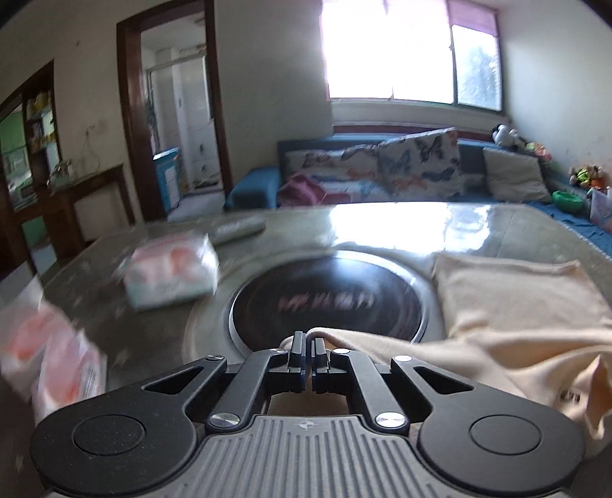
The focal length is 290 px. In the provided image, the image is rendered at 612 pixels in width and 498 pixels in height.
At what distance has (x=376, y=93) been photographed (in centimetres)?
230.7

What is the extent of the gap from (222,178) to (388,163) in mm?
1207

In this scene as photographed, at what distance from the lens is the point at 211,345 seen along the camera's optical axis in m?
0.281

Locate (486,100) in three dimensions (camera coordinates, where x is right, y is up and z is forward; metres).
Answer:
(1.936, 1.831, 2.233)

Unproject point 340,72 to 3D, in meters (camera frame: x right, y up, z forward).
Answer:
(0.302, 1.854, 2.213)

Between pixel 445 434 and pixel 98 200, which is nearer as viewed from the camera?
pixel 445 434

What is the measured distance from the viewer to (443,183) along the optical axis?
1.724 metres

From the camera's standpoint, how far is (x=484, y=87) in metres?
2.159

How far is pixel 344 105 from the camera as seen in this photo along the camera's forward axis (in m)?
2.273

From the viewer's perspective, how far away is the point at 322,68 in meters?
1.625

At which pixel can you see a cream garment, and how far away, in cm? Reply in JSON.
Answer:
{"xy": [509, 307], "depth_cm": 27.9}

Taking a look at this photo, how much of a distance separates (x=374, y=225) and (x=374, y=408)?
480mm

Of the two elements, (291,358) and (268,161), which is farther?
(268,161)

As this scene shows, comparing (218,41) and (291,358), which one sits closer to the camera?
(291,358)

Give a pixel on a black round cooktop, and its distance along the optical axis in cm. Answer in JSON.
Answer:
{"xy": [329, 303], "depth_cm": 33.5}

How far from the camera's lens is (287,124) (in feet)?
5.970

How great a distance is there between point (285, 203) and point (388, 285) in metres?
1.211

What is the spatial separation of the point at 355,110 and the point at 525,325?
2.548 metres

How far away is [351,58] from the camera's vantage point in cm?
213.0

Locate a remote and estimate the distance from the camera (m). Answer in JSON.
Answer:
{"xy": [237, 228], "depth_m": 0.511}
